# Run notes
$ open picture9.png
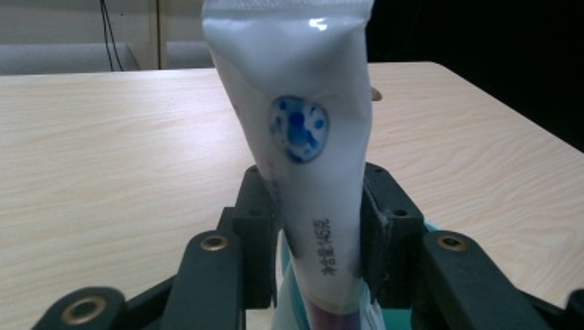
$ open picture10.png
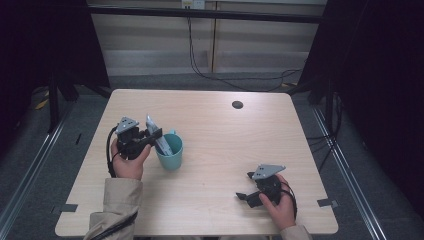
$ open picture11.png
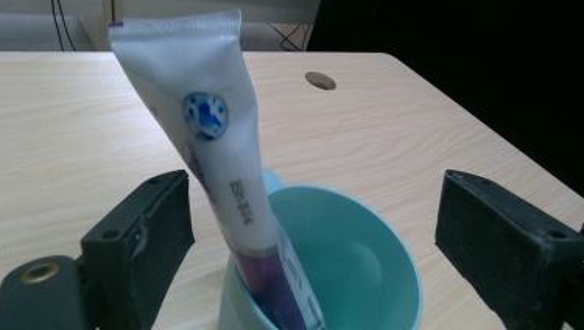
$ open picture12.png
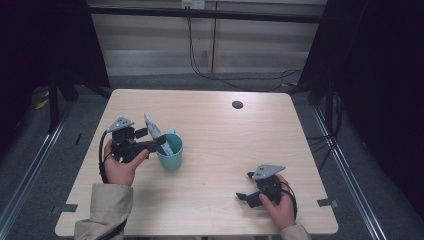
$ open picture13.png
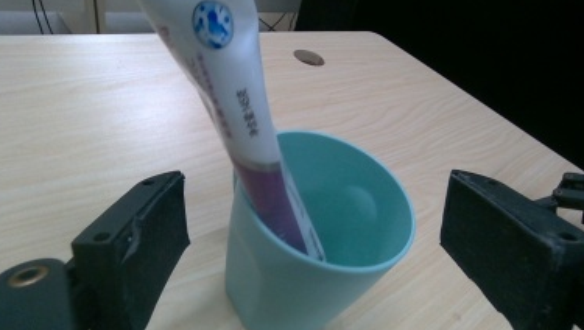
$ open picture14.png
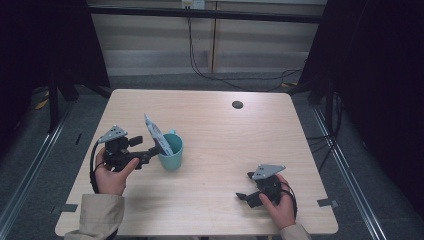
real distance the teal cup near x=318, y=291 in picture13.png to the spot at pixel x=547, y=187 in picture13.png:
42.2 cm.
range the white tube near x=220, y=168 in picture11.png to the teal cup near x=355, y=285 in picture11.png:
13.7 cm.
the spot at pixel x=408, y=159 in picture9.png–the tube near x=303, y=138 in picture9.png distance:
33.0 cm.
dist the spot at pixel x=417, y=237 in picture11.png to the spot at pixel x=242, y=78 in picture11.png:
29.0 cm.
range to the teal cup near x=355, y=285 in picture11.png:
19.3 cm.
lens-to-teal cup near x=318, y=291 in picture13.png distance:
14.1 cm.
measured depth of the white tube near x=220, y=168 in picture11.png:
8.7 cm.
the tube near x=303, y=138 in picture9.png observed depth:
6.9 cm.
